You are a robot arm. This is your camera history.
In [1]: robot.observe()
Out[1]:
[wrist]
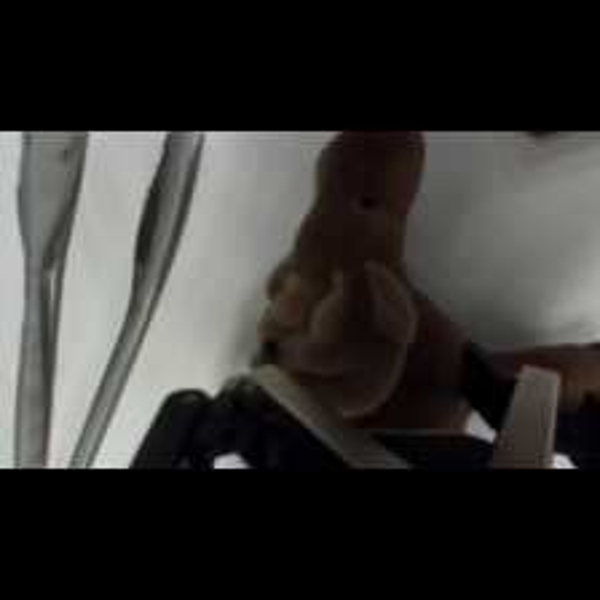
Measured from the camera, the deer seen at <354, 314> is 4.3 inches away.
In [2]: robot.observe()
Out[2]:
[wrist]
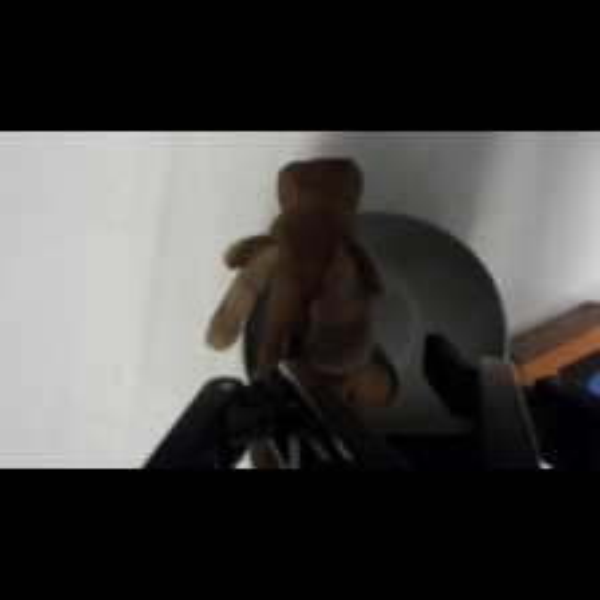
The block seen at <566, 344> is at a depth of 9.2 inches.
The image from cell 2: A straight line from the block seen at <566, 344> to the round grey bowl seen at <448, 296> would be 3.5 inches long.
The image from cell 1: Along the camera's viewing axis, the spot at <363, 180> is 4.7 inches out.
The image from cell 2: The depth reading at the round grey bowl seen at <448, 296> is 9.6 inches.
